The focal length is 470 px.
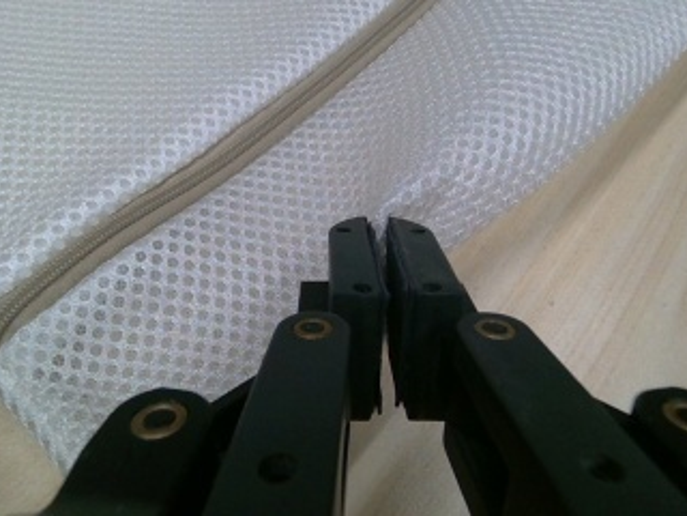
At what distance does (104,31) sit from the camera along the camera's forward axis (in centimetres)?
15.3

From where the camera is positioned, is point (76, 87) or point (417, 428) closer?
point (417, 428)

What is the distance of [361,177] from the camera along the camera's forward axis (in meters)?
0.130

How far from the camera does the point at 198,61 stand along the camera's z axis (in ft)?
0.477

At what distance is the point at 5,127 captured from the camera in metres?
0.123

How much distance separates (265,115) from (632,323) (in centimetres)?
11.5

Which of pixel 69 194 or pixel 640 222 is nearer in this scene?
pixel 69 194

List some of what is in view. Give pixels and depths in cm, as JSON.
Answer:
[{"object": "zipper", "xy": [213, 170], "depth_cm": 11.8}]

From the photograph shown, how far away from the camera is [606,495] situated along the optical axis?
0.151 ft

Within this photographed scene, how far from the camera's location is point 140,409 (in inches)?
2.39

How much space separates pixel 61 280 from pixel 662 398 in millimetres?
110

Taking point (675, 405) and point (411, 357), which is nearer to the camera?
point (675, 405)

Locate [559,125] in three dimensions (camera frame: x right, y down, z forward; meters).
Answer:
(0.059, -0.036, 0.126)

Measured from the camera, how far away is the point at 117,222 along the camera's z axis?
10.4cm

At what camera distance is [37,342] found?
0.094 meters

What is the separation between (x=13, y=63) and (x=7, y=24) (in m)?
0.022

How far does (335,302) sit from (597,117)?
10.1 centimetres

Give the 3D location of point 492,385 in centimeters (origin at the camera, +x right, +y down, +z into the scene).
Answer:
(2.0, 1.7, 6.2)
